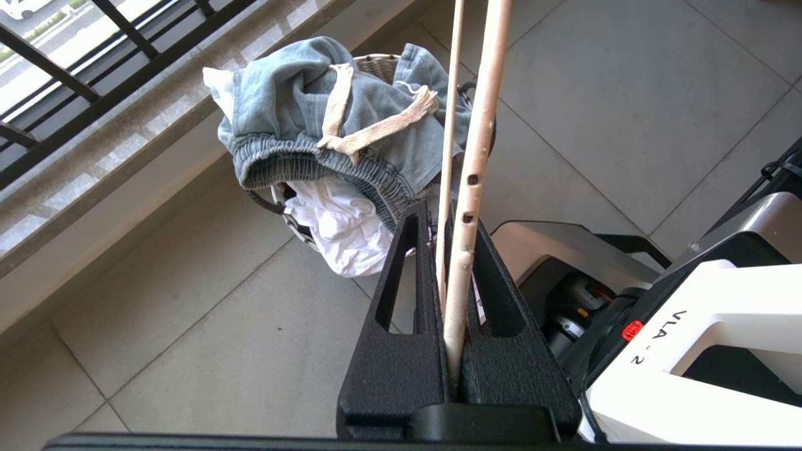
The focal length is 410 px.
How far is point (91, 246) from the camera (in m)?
0.896
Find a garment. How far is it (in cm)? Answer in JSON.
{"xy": [329, 207], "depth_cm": 65.1}
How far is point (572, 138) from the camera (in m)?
1.065
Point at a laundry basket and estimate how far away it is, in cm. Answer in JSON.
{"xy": [377, 63], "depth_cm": 73.1}
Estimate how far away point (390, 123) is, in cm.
58.6
